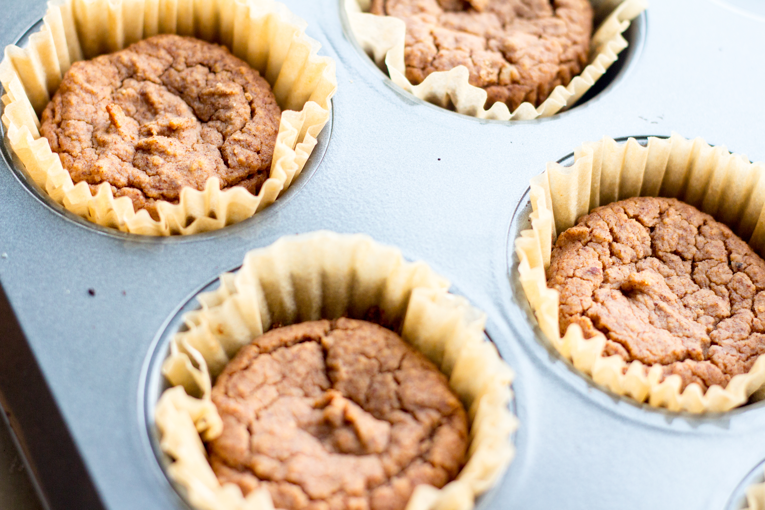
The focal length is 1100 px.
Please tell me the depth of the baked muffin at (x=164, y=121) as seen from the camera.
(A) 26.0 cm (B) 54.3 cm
A

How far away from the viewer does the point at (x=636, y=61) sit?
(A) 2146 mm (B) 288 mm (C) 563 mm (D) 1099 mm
B

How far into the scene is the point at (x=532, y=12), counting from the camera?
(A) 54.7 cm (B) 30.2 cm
B

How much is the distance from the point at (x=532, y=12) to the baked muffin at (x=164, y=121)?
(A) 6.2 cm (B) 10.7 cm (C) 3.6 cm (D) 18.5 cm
B

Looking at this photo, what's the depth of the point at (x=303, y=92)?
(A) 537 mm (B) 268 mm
B

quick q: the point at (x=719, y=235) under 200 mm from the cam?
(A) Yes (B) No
B

